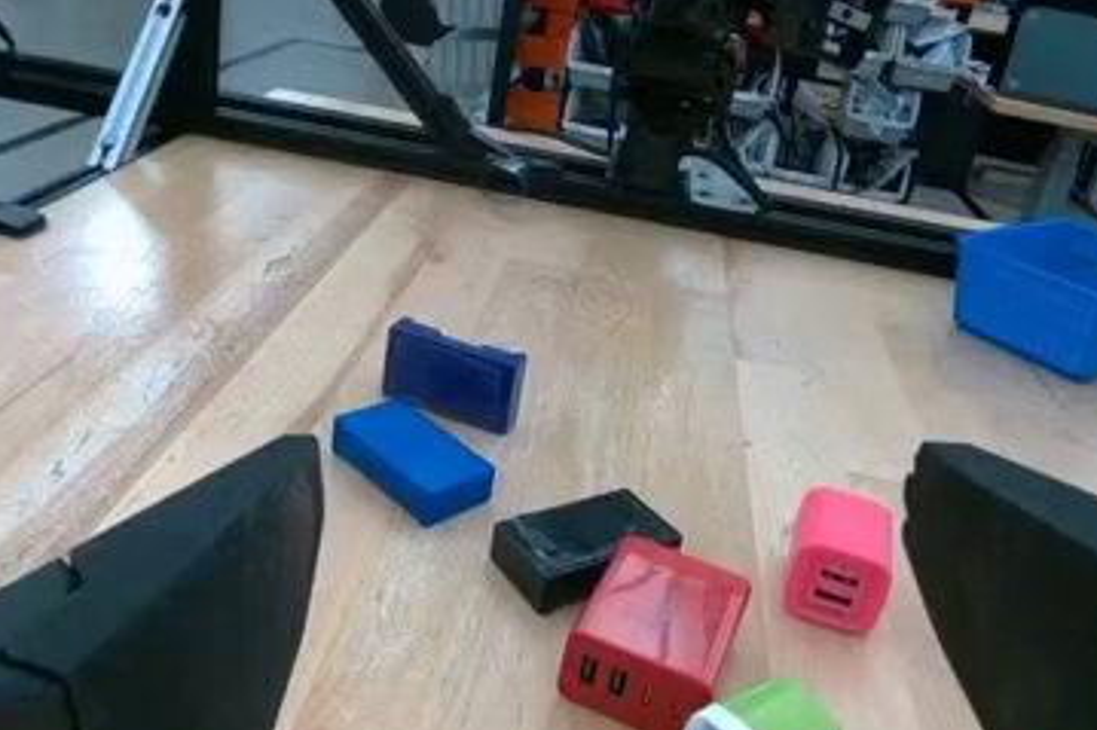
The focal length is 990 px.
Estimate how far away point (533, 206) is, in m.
0.731
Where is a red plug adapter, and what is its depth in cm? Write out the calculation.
Location: (661, 618)
Opposite edges: (618, 718), (690, 556)
Apparent size = √((690 − 618)² + (718 − 556)²) = 177 px
Actual size ≈ 5.7 cm
Depth = focal length × actual size ÷ apparent size = 990 × 5.7 ÷ 177 = 31.9 cm
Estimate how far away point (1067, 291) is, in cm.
57.1
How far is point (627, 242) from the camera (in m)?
0.685
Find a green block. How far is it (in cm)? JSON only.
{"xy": [774, 707], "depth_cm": 26.9}
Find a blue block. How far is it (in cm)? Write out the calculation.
Location: (389, 438)
Opposite edges: (385, 490), (436, 429)
Apparent size = √((436 − 385)² + (490 − 429)²) = 80 px
Actual size ≈ 3.2 cm
Depth = focal length × actual size ÷ apparent size = 990 × 3.2 ÷ 80 = 39.6 cm
